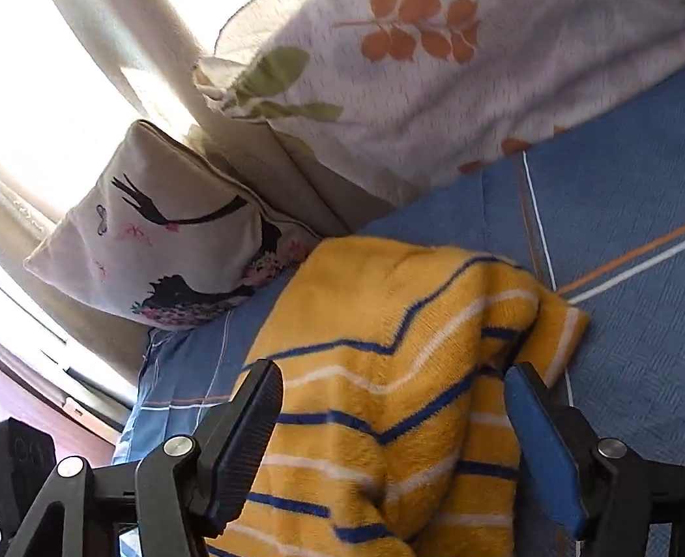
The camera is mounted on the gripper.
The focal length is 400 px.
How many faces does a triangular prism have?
A triangular prism has five faces.
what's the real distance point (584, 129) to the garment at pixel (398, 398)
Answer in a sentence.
It's about 232 mm.
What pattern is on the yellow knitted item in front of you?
Navy and whitish stripes
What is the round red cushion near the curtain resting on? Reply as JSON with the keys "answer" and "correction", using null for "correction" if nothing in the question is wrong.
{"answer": "the blue bedding", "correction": "The cushion near the curtain is not round and red; it is four-cornered and pale, with dark and pink printed designs."}
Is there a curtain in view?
Yes, there is.
